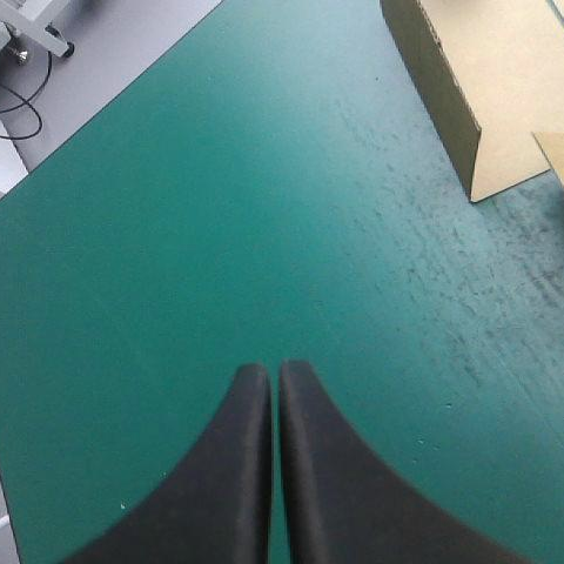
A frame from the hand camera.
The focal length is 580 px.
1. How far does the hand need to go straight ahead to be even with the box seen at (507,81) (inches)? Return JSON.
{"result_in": 13}
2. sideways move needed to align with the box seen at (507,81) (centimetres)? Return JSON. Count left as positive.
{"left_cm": -17}
